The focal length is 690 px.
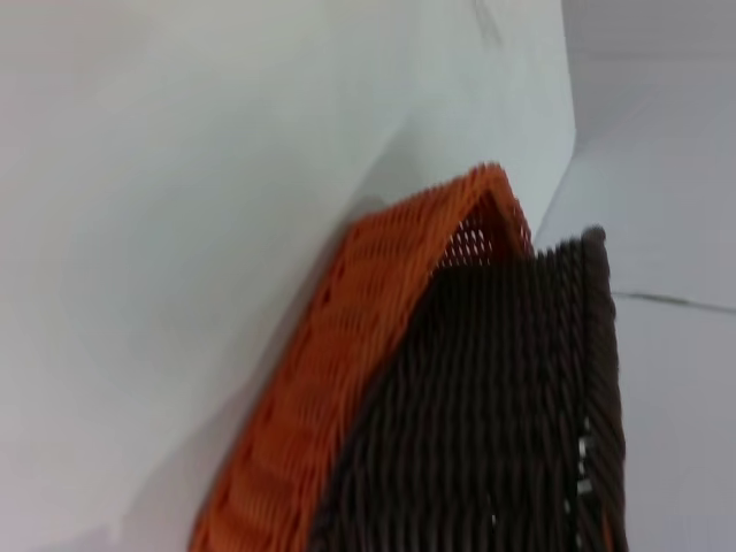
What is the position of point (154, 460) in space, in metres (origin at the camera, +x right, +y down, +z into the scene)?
(-0.103, 0.085, 0.325)

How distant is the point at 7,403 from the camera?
26.2cm

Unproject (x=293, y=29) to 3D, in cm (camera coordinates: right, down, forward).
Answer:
(-4.3, -13.0, 36.8)

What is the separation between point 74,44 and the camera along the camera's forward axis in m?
0.265

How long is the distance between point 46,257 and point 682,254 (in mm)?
571

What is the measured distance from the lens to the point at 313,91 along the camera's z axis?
15.25 inches

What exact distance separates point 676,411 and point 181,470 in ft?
1.326

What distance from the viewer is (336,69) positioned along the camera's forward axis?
1.320 feet

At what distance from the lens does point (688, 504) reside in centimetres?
51.5

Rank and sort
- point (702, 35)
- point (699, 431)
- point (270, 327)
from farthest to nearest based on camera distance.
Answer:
point (702, 35)
point (699, 431)
point (270, 327)

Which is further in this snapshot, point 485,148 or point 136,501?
point 485,148

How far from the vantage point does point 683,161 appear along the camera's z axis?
0.729 metres

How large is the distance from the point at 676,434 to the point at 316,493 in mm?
374

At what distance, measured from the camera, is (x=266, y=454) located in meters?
0.328

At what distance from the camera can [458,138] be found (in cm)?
54.9

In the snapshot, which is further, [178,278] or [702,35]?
[702,35]

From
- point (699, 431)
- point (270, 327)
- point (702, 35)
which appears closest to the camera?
point (270, 327)

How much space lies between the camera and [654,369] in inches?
23.46

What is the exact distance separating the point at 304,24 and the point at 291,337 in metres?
0.171

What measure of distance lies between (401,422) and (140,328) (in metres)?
0.122

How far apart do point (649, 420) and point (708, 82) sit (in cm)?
42.6

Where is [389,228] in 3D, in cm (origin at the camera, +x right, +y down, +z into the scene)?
(0.7, -2.6, 37.0)

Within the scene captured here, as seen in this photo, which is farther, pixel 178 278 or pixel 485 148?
pixel 485 148
